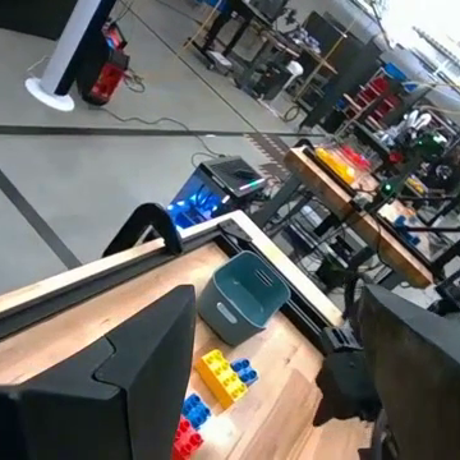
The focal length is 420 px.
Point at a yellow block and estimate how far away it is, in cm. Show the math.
Location: (229, 389)
Opposite edges: (204, 355), (236, 399)
Apparent size = √((236 - 204)² + (399 - 355)²) = 54 px
Actual size ≈ 6.3 cm
Distance from the camera = focal length × actual size / apparent size = 420 × 6.3 / 54 = 49.0 cm
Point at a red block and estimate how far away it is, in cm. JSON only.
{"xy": [188, 441], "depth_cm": 40.1}
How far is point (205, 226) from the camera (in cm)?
73.1
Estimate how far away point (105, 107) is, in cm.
287.1
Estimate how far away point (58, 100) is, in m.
2.516
